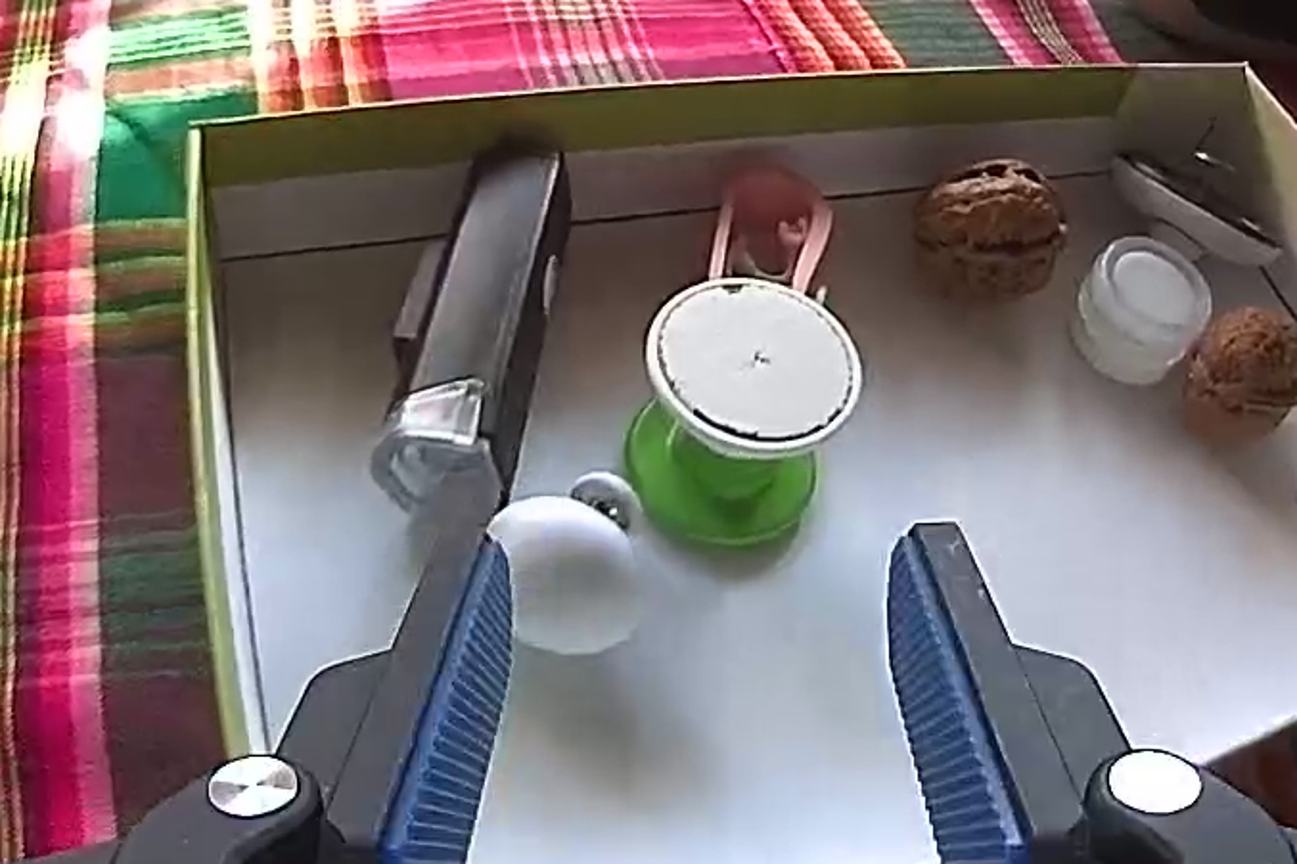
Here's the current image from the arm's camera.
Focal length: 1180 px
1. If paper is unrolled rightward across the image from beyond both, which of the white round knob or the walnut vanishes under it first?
the white round knob
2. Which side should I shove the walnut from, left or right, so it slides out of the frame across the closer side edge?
left
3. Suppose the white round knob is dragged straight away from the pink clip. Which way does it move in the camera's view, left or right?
left
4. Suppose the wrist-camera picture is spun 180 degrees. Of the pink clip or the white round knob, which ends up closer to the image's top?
the white round knob
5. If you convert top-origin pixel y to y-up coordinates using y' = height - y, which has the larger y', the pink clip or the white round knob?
the pink clip
